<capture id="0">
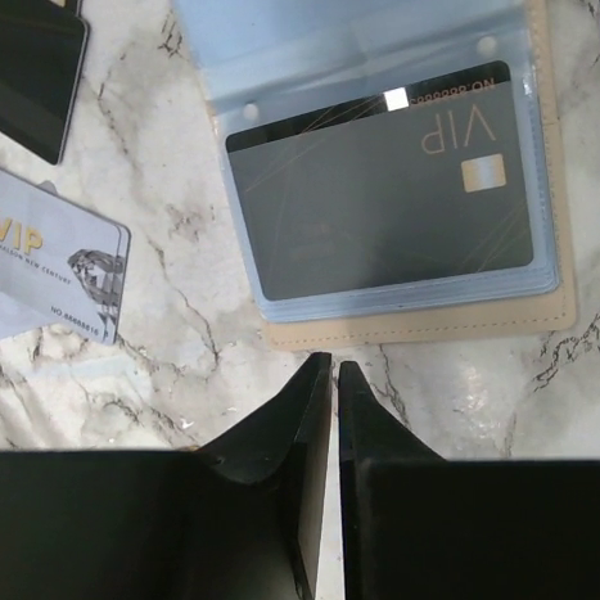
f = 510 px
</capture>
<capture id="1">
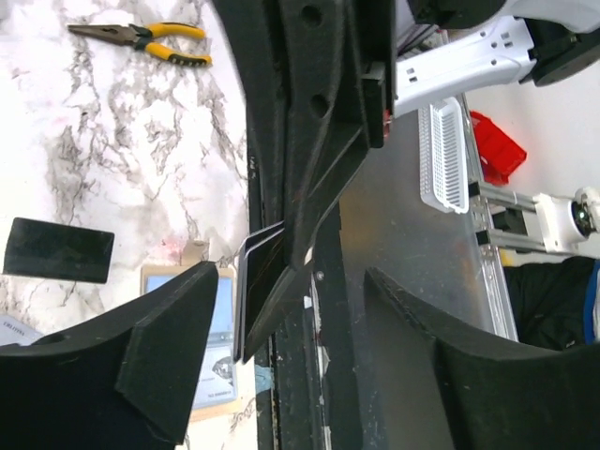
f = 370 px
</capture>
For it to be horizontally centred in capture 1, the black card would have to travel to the right.
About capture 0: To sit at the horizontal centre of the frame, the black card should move left.
